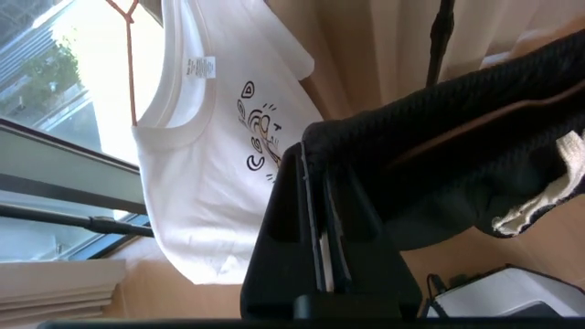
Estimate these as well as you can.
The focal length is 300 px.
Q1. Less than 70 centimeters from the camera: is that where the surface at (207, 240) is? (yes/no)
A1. yes

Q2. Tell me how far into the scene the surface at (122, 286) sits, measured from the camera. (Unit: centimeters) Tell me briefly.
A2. From the lens, the surface at (122, 286) is about 152.9 centimeters away.

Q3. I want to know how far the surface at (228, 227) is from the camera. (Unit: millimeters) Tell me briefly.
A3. The camera sees the surface at (228, 227) at a depth of 401 millimeters.

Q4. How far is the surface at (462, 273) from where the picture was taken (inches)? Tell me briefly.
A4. Seen from the camera, the surface at (462, 273) lies at a depth of 41.9 inches.

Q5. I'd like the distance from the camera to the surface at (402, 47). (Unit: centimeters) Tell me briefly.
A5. The camera sees the surface at (402, 47) at a depth of 83.4 centimeters.

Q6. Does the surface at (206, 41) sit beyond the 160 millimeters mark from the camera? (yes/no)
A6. yes

